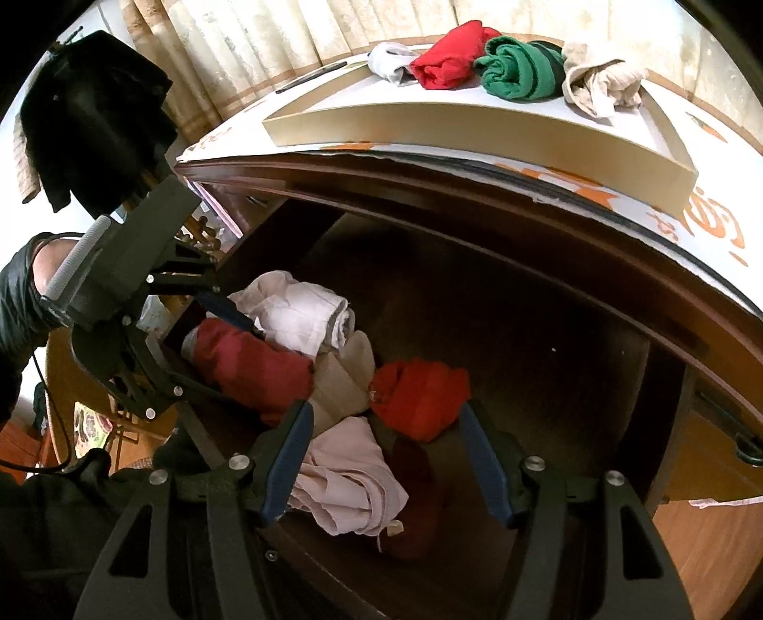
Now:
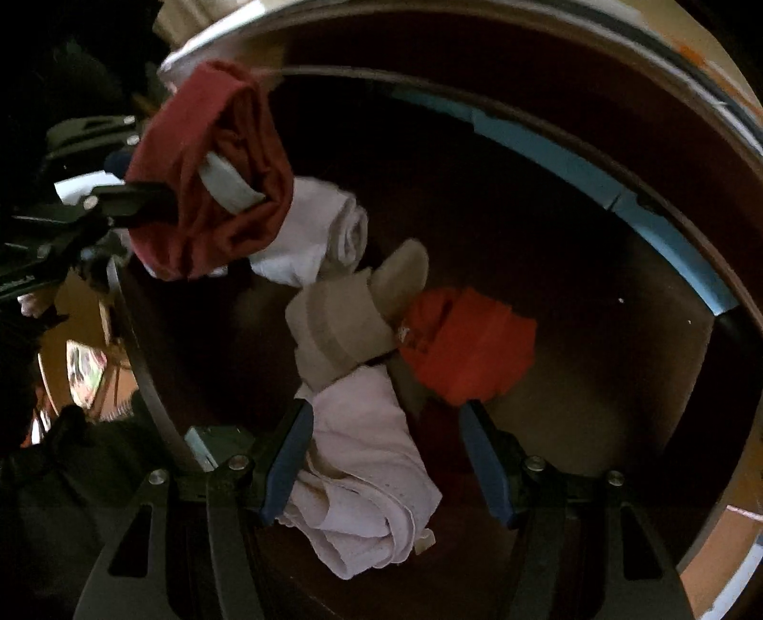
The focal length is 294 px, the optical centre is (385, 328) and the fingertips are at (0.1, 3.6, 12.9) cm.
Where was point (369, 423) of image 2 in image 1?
[355, 453]
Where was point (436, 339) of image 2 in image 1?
[394, 394]
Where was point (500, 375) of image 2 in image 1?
[445, 412]
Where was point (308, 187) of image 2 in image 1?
[313, 290]
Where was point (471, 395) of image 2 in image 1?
[425, 428]
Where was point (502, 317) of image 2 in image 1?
[440, 372]
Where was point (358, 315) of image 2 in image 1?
[343, 383]
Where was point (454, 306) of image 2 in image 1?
[404, 371]
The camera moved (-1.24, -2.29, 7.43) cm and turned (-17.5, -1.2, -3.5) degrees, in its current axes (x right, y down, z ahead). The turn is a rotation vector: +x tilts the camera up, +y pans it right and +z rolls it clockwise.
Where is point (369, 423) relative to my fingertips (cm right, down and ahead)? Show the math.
In image 1: (355, 453)
Lens distortion: too large to triangulate
Depth ≈ 13.0 cm
Right of the camera ≈ -0.7 cm
Down from the camera ≈ 4.4 cm
From the fingertips = (right, down, depth) − fingertips = (-0.7, 4.4, 13.0) − (0.1, 3.6, 12.9) = (-0.8, 0.8, 0.1) cm
Between the fingers? yes
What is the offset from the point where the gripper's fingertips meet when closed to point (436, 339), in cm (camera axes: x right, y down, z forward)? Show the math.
In image 1: (394, 394)
Lens distortion: small
Corrected for the turn = (394, 394) rotated by (17.5, 1.2, 3.5) degrees = (399, 304)
Shift in x = 399 − 436 = -37 px
Pixels from centre = 399 − 385 = 14 px
Depth = (focal length × move right − pixels from centre × move ahead) ÷ shift = (294 × (-1.24) − 14 × 7.43) ÷ (-37) = (-364.56 − 104.02) ÷ (-37) = -468.58 ÷ (-37) = 12.7 cm
Right of the camera = (x − centre x) × depth ÷ focal length = (436 − 385) × 12.7 ÷ 294 = 2.2 cm
Down from the camera = (y − centre y) × depth ÷ focal length = (339 − 328) × 12.7 ÷ 294 = 0.5 cm
From the fingertips = (right, down, depth) − fingertips = (2.2, 0.5, 12.7) − (0.1, 3.6, 12.9) = (2.1, -3.1, -0.2) cm
Between the fingers? no
